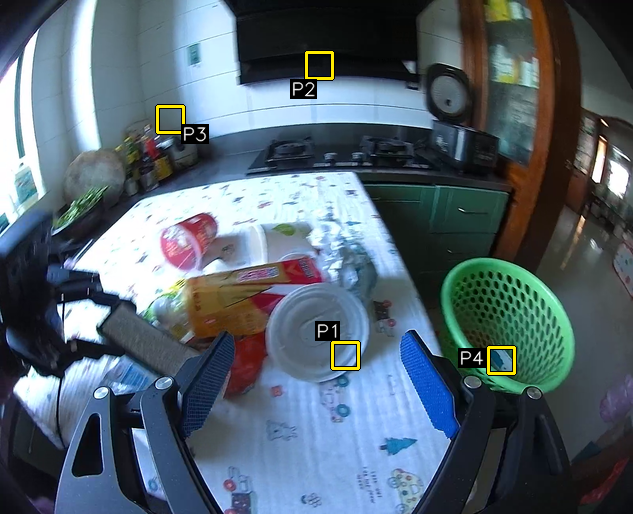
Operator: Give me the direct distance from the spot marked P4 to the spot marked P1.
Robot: 37.0 cm.
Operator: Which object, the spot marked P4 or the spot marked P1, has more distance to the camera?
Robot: The spot marked P4.
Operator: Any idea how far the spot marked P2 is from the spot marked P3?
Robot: 85.7 cm.
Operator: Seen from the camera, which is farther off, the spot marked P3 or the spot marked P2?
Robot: The spot marked P3.
